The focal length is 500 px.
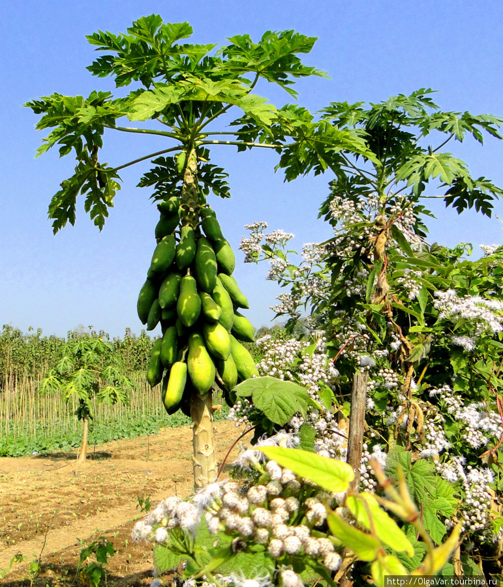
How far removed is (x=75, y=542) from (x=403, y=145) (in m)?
5.75

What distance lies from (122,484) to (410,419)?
8267 millimetres

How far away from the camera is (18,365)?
61.5ft

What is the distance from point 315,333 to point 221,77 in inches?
47.8

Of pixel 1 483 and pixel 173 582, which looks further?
pixel 1 483

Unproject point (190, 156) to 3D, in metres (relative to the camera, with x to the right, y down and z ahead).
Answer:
(-0.29, -0.64, 2.34)

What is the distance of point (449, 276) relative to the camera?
2361 millimetres

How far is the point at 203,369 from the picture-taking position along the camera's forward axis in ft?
6.76

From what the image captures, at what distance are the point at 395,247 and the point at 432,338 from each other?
59 cm

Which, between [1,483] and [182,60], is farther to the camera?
[1,483]

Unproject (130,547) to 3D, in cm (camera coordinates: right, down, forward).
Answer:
(-133, 281, 553)

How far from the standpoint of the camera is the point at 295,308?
335 cm

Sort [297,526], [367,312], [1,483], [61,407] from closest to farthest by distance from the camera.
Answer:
[297,526]
[367,312]
[1,483]
[61,407]

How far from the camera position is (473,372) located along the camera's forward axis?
2145mm

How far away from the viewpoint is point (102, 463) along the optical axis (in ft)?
36.2

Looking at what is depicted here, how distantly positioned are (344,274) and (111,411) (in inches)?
641

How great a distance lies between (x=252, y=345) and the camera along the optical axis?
18.8 meters

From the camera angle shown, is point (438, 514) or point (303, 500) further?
point (438, 514)

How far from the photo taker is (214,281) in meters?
2.19

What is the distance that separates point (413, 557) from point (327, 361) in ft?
2.54

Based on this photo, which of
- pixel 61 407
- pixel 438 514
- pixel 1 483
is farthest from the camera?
pixel 61 407

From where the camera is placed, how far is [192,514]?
1.03m

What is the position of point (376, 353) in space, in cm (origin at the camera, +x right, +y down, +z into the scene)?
(52, 25, 207)
